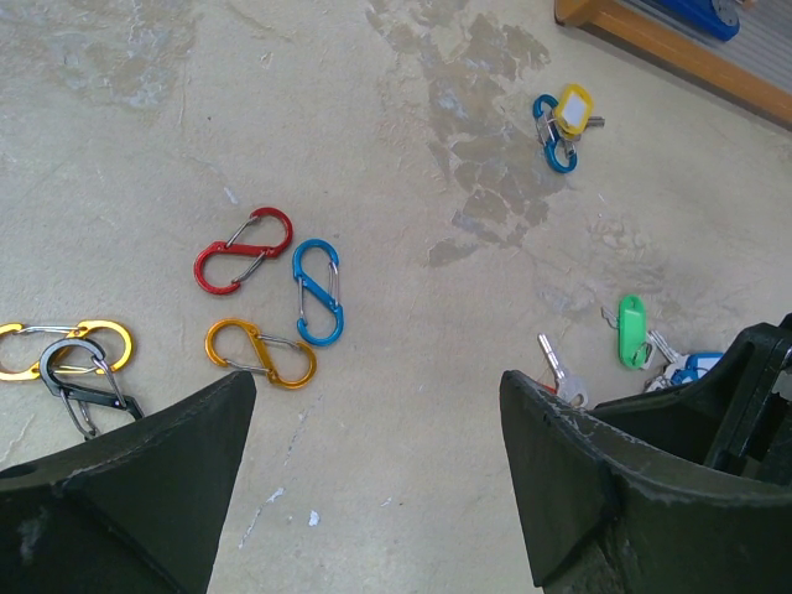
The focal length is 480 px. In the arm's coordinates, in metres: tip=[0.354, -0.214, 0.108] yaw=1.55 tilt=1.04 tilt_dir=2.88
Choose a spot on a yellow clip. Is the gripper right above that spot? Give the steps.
Yellow clip: pixel (260, 339)
Spot straight below the gripper: (310, 380)
Error right in the picture ≈ -0.024 m
Error up in the picture ≈ 0.018 m
Picture right, in the arm's axes = (cos(yaw), sin(yaw)) = (cos(1.55), sin(1.55)) = (0.021, 1.000)
Picture up, in the arm's axes = (-sin(yaw), cos(yaw)) = (-1.000, 0.021)
Move = error right · picture right + error up · picture up = -0.024 · (0.021, 1.000) + 0.018 · (-1.000, 0.021) = (-0.019, -0.024) m
Goal = tip + move = (0.354, -0.214) + (-0.019, -0.024) = (0.335, -0.238) m
Length of the move = √((-0.019)² + (-0.024)²) = 0.031 m
Lined up (within 0.02 m)? 0.031 ≥ 0.02, so no
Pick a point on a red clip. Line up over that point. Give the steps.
Red clip: pixel (229, 248)
Spot straight below the gripper: (310, 380)
Error right in the picture ≈ -0.040 m
Error up in the picture ≈ 0.059 m
Picture right, in the arm's axes = (cos(yaw), sin(yaw)) = (cos(1.55), sin(1.55)) = (0.021, 1.000)
Picture up, in the arm's axes = (-sin(yaw), cos(yaw)) = (-1.000, 0.021)
Move = error right · picture right + error up · picture up = -0.040 · (0.021, 1.000) + 0.059 · (-1.000, 0.021) = (-0.060, -0.039) m
Goal = tip + move = (0.354, -0.214) + (-0.060, -0.039) = (0.294, -0.253) m
Length of the move = √((-0.060)² + (-0.039)²) = 0.072 m
Already lined up (within 0.02 m)? 0.072 ≥ 0.02, so no
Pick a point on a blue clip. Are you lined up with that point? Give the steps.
Blue clip: pixel (328, 300)
Spot straight below the gripper: (310, 380)
Error right in the picture ≈ 0.006 m
Error up in the picture ≈ 0.038 m
Picture right, in the arm's axes = (cos(yaw), sin(yaw)) = (cos(1.55), sin(1.55)) = (0.021, 1.000)
Picture up, in the arm's axes = (-sin(yaw), cos(yaw)) = (-1.000, 0.021)
Move = error right · picture right + error up · picture up = 0.006 · (0.021, 1.000) + 0.038 · (-1.000, 0.021) = (-0.038, 0.007) m
Goal = tip + move = (0.354, -0.214) + (-0.038, 0.007) = (0.316, -0.207) m
Length of the move = √((-0.038)² + 0.007²) = 0.039 m
Lined up (within 0.02 m)? 0.039 ≥ 0.02, so no
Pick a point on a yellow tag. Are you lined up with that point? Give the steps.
Yellow tag: pixel (573, 111)
Spot straight below the gripper: (310, 380)
Error right in the picture ≈ 0.160 m
Error up in the picture ≈ 0.169 m
Picture right, in the arm's axes = (cos(yaw), sin(yaw)) = (cos(1.55), sin(1.55)) = (0.021, 1.000)
Picture up, in the arm's axes = (-sin(yaw), cos(yaw)) = (-1.000, 0.021)
Move = error right · picture right + error up · picture up = 0.160 · (0.021, 1.000) + 0.169 · (-1.000, 0.021) = (-0.166, 0.164) m
Goal = tip + move = (0.354, -0.214) + (-0.166, 0.164) = (0.188, -0.050) m
Length of the move = √((-0.166)² + 0.164²) = 0.233 m
Lined up (within 0.02 m)? 0.233 ≥ 0.02, so no
